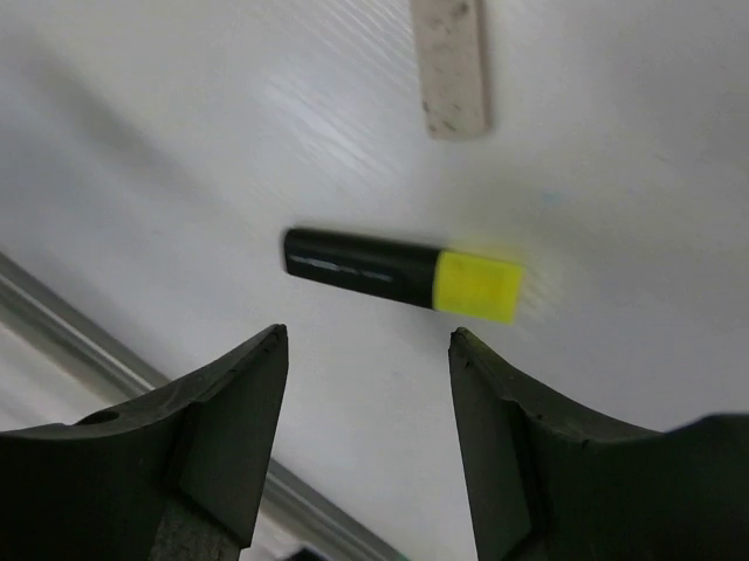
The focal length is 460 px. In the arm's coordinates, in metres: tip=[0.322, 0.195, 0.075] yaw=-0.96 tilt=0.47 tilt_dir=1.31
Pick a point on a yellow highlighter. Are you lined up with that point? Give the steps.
Yellow highlighter: pixel (419, 275)
Where the gripper would land: (406, 271)
Error right in the picture ≈ 0.006 m
Error up in the picture ≈ 0.000 m
Picture right, in the arm's axes = (cos(yaw), sin(yaw)) = (cos(-0.96), sin(-0.96)) = (0.574, -0.819)
Picture up, in the arm's axes = (-sin(yaw), cos(yaw)) = (0.819, 0.574)
Move = error right × picture right + error up × picture up = 0.006 × (0.574, -0.819) + 0.000 × (0.819, 0.574) = (0.003, -0.005) m
Target = tip + move = (0.322, 0.195) + (0.003, -0.005) = (0.325, 0.190) m
Length of the move = √(0.003² + (-0.005)²) = 0.006 m
Lined up (within 0.02 m)? 0.006 < 0.02, so yes
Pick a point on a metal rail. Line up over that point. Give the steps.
Metal rail: pixel (50, 324)
Where the gripper would land: (406, 271)
Error right in the picture ≈ -0.268 m
Error up in the picture ≈ -0.099 m
Picture right, in the arm's axes = (cos(yaw), sin(yaw)) = (cos(-0.96), sin(-0.96)) = (0.574, -0.819)
Picture up, in the arm's axes = (-sin(yaw), cos(yaw)) = (0.819, 0.574)
Move = error right × picture right + error up × picture up = -0.268 × (0.574, -0.819) + (-0.099) × (0.819, 0.574) = (-0.235, 0.163) m
Target = tip + move = (0.322, 0.195) + (-0.235, 0.163) = (0.087, 0.358) m
Length of the move = √((-0.235)² + 0.163²) = 0.286 m
Lined up already (within 0.02 m)? 0.286 ≥ 0.02, so no
